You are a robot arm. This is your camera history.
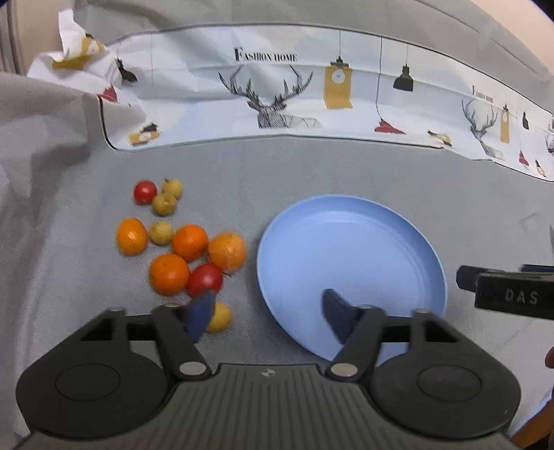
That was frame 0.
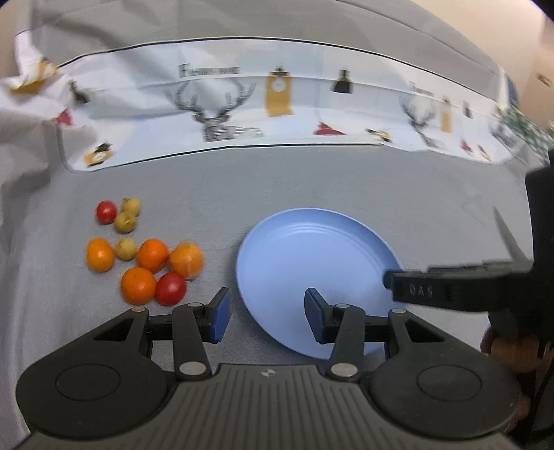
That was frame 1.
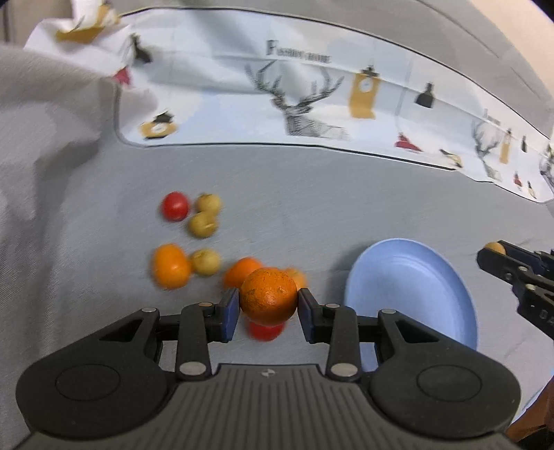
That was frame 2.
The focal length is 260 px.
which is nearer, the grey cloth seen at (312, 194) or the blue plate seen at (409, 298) Should be the blue plate.
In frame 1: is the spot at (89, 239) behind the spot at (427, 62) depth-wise no
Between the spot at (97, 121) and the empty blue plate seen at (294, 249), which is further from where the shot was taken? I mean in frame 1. The farther one is the spot at (97, 121).
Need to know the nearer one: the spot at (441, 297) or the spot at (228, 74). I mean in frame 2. That would be the spot at (441, 297).
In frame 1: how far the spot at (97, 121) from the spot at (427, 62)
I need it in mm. Close to 913 millimetres.
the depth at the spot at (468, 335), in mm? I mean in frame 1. It's 257 millimetres away.
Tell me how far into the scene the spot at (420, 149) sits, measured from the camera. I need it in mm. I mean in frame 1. The camera is 601 millimetres from the spot at (420, 149).
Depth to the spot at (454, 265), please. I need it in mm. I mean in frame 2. Around 315 millimetres.
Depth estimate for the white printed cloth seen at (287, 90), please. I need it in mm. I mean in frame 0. Roughly 474 millimetres.
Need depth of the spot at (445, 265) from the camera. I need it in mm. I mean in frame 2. Approximately 281 millimetres.
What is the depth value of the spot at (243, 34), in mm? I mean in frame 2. Approximately 340 millimetres.
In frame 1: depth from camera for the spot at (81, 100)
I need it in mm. The spot at (81, 100) sits about 357 millimetres away.
